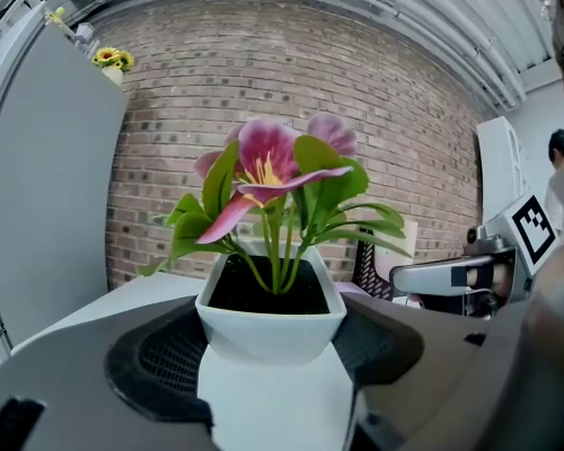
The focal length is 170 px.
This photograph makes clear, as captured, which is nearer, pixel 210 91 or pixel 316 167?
pixel 316 167

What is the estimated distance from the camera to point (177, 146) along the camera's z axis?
23.29 inches

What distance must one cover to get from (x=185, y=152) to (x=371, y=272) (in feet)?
2.910

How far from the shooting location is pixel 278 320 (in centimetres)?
7.1

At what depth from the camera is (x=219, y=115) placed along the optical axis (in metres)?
0.605

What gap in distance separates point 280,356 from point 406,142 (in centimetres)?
108.3

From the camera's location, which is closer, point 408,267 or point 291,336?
point 291,336

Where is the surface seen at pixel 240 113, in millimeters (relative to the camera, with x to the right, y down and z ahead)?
(-170, -476, 618)

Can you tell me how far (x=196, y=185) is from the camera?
62.3 centimetres

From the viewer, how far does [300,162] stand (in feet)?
0.255

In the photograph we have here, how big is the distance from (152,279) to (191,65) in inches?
39.14

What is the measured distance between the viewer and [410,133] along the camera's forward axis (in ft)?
2.475

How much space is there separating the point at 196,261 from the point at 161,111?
27.39 inches

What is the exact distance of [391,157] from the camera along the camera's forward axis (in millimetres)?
746

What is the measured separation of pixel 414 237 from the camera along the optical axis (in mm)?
493

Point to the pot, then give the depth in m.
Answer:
(270, 319), 0.071 m

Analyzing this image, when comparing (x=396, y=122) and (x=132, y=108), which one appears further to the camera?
(x=396, y=122)

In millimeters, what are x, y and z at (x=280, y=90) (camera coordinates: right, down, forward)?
(2, -604, 631)
